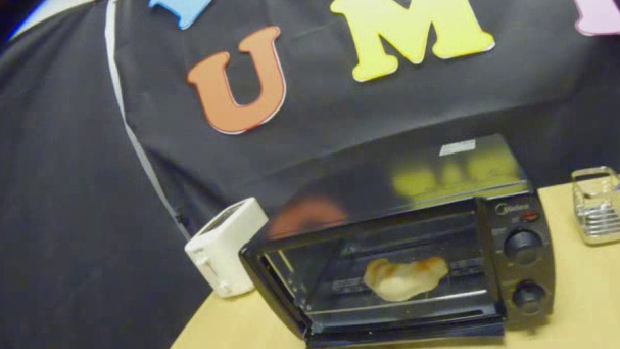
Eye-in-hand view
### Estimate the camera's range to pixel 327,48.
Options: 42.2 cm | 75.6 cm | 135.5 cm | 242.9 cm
75.6 cm

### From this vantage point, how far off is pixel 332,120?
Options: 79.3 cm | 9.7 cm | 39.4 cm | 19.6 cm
79.3 cm

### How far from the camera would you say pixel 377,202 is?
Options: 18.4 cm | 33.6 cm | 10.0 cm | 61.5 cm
33.6 cm

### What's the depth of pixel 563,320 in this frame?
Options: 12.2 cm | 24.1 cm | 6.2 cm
24.1 cm

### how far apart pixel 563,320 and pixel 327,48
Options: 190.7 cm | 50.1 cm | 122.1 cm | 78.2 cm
78.2 cm

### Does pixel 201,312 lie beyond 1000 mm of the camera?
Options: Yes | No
No

